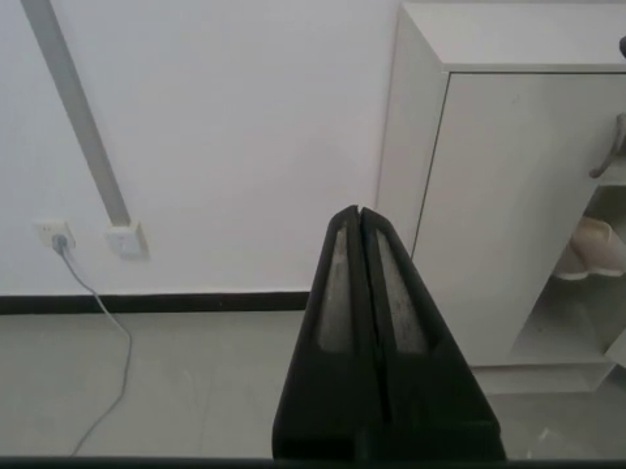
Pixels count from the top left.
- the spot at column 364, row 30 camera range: 80.1 centimeters.
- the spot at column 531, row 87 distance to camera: 55.1 centimeters.
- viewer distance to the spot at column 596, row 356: 103.3 centimeters.
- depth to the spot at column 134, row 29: 79.6 centimeters.
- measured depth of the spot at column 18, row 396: 112.0 centimeters.
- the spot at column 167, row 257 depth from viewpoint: 116.8 centimeters.
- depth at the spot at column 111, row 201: 101.8 centimeters.
